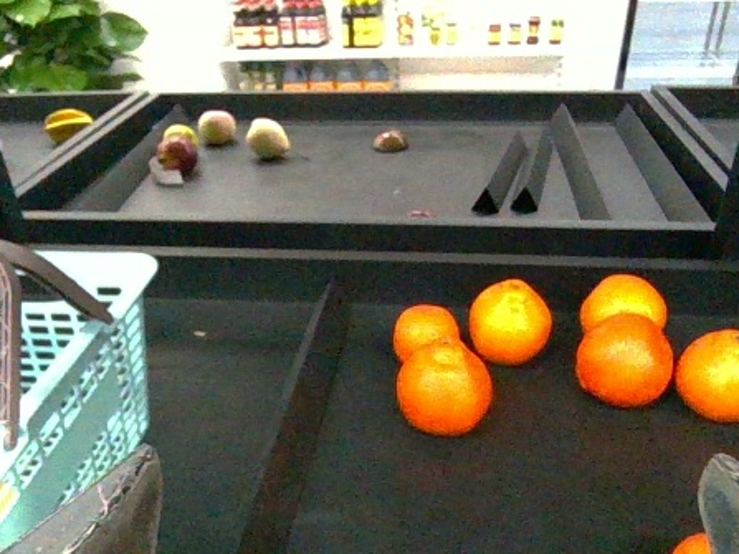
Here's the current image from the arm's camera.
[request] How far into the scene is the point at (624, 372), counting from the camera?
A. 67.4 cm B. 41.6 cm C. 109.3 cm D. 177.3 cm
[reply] A
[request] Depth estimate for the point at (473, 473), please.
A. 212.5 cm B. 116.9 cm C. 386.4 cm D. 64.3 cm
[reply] D
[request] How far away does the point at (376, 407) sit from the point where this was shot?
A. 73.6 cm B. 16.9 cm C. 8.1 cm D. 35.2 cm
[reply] A
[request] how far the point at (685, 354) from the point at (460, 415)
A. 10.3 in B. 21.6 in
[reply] A
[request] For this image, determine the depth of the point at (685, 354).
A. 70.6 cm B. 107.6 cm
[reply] A
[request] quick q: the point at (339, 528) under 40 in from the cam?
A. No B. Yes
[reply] B
